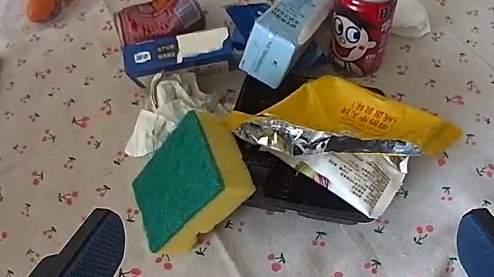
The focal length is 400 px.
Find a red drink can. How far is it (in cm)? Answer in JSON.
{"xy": [361, 25], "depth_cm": 31.2}
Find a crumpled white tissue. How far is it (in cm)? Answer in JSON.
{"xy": [410, 15], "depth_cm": 37.5}
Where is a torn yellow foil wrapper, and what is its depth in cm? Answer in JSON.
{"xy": [358, 119], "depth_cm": 27.6}
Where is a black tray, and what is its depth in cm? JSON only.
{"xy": [299, 200], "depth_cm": 26.5}
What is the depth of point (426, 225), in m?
0.280
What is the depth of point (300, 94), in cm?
28.2
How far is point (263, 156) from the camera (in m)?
0.285
